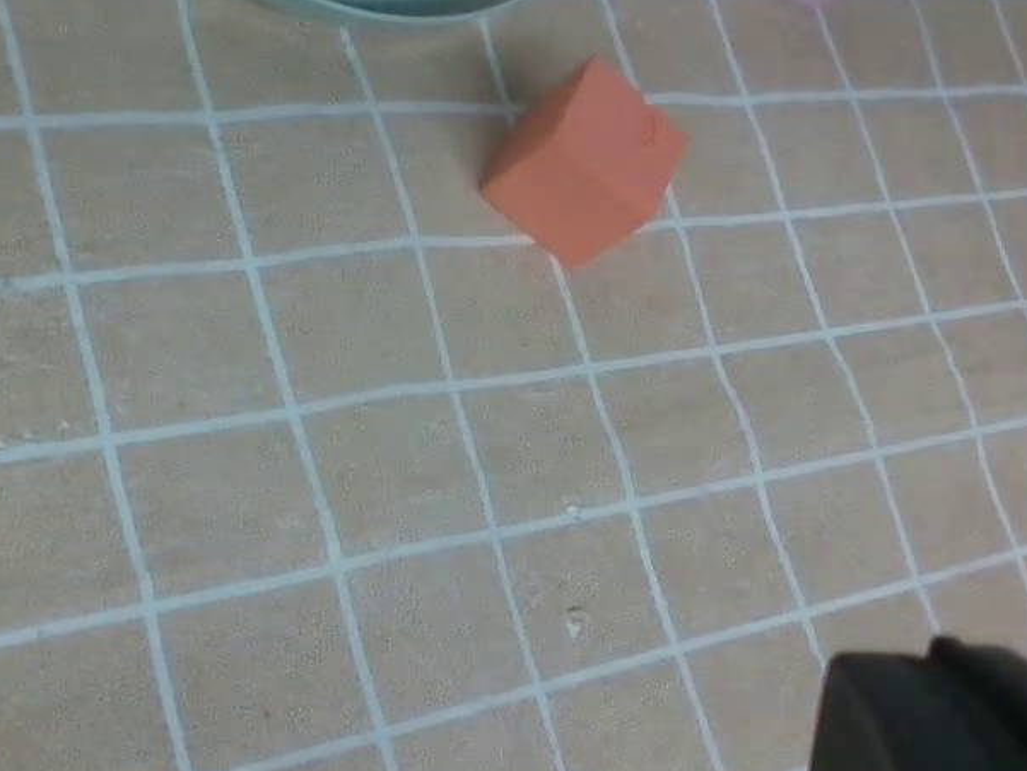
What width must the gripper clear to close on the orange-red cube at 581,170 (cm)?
4.6 centimeters
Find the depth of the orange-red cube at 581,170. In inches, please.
I'd say 15.6 inches.
